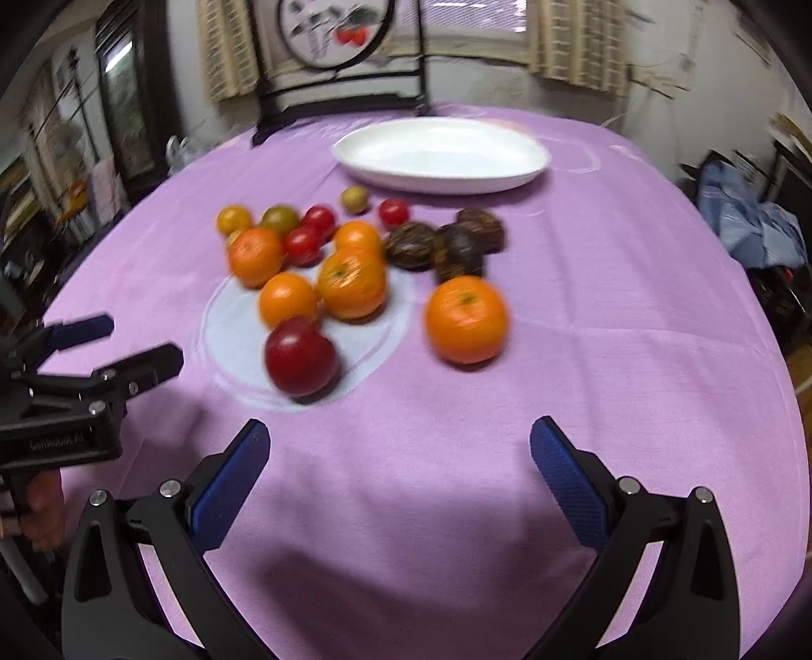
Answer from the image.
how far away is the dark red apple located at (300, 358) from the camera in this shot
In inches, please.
5 in.
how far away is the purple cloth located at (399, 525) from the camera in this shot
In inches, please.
5 in.
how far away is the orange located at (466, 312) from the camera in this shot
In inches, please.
6 in.
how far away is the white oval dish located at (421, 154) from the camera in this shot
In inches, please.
14 in.
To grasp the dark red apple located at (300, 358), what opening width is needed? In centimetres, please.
4 cm.
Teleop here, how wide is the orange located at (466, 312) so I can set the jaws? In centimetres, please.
4 cm.
